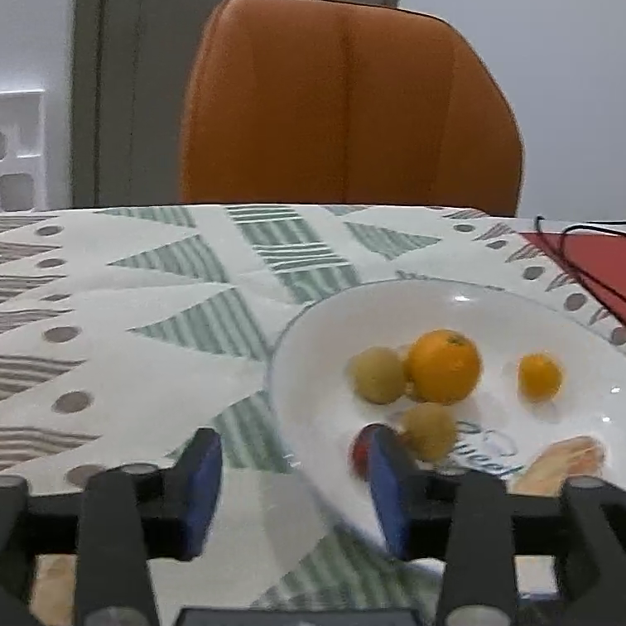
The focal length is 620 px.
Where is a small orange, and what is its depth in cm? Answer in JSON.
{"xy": [440, 363], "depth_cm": 29.0}
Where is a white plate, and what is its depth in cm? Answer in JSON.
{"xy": [605, 400], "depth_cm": 29.5}
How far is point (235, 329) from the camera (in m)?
0.335
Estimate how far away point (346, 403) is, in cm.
28.7
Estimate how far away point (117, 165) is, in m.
1.602
